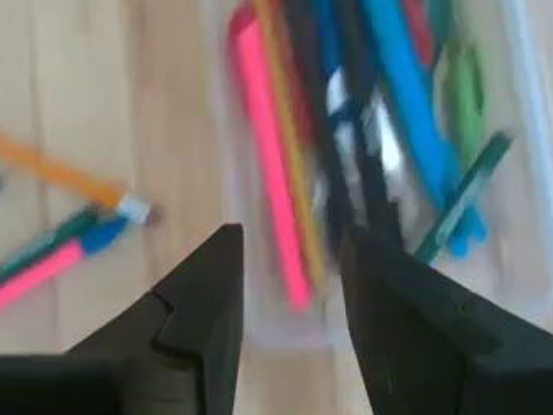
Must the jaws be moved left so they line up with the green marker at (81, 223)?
Yes.
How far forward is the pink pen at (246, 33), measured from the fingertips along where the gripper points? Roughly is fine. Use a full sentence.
In the pointing direction, the distance still to close between the jaws and the pink pen at (246, 33) is 15 cm.
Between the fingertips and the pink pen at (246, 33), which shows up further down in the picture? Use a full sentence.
The fingertips are further down in the picture.
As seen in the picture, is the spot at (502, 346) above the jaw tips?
No.
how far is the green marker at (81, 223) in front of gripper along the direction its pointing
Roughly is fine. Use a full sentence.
The approach-axis offset between the TCP and the green marker at (81, 223) is 12 cm.
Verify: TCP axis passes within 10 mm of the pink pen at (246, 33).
No.
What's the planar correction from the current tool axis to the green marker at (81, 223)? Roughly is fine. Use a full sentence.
Aligning the claw with the green marker at (81, 223) in the gripper's frame takes 8 cm left and 6 cm down.
